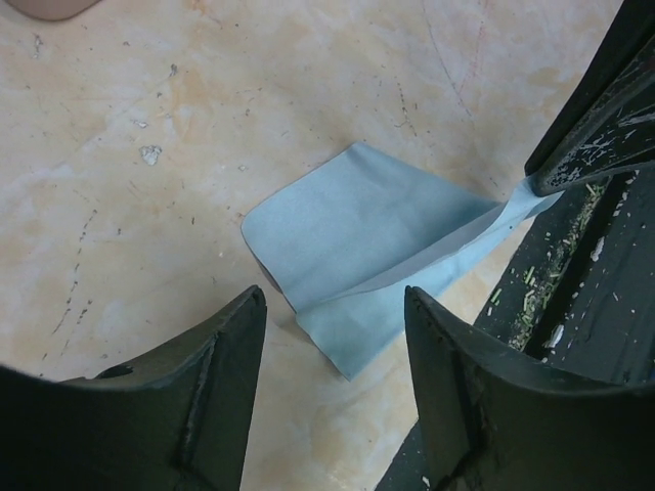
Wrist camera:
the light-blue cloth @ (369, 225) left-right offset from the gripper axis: 1.6 cm right
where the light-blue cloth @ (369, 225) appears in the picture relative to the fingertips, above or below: above
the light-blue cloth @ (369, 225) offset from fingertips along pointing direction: 5.0 cm
